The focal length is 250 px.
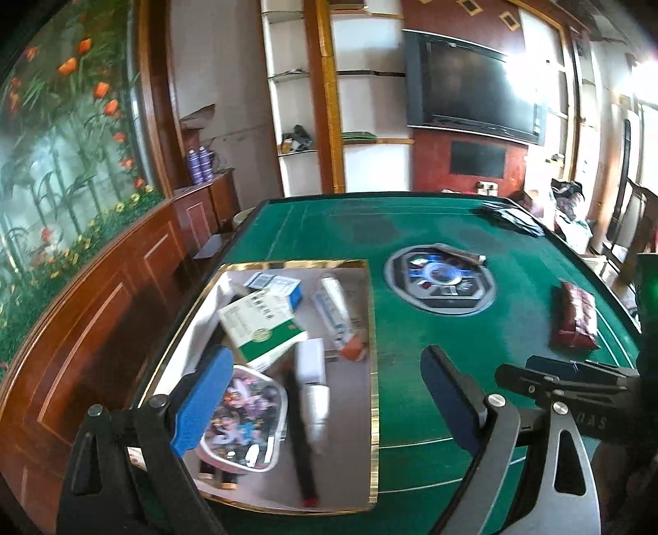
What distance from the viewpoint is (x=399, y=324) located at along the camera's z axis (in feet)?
1.020

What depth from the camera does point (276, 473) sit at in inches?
6.71

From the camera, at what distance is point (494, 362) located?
0.239m

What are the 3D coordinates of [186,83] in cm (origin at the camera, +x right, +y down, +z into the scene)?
(-99.3, -136.8, 118.1)

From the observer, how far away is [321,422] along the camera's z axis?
0.193 m

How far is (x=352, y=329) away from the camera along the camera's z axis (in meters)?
0.270

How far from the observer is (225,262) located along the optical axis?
1.538 feet

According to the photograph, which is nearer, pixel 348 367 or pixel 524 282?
pixel 348 367

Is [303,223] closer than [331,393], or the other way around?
[331,393]

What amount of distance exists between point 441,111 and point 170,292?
1902 millimetres

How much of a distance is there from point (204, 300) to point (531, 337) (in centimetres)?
46.0

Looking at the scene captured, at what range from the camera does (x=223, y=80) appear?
1222 millimetres

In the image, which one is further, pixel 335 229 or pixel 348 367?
pixel 335 229

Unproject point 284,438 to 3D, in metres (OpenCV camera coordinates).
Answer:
(-0.039, 0.147, 0.194)

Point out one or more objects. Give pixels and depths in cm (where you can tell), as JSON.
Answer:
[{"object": "green-white box", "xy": [263, 325], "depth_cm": 26.6}, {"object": "round control panel", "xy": [439, 280], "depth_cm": 37.3}, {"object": "wooden cabinet", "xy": [102, 308]}, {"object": "blue box", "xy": [284, 288], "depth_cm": 33.1}, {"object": "cartoon-print case", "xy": [243, 415], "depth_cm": 18.3}, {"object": "gold-rimmed tray", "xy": [369, 338], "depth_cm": 24.9}]

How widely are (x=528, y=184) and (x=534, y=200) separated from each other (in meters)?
0.322

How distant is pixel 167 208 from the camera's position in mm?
1108

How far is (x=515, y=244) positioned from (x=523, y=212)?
23.7 centimetres
